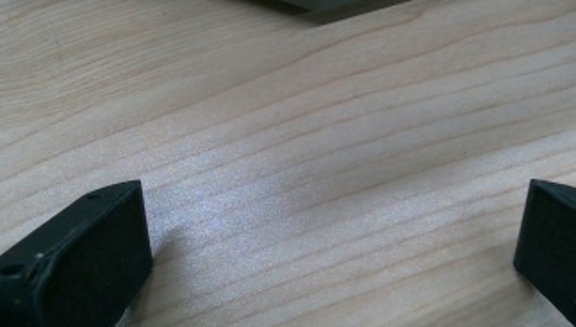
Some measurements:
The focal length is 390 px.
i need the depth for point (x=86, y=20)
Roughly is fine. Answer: 18 centimetres
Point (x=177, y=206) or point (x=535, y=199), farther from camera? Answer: point (x=177, y=206)
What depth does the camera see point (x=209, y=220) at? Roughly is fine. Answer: 13 centimetres
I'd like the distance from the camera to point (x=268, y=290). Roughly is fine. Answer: 12 centimetres
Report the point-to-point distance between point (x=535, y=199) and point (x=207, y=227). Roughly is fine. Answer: 9 centimetres
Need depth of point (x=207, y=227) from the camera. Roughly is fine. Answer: 13 centimetres
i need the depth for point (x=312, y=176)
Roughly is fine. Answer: 14 centimetres
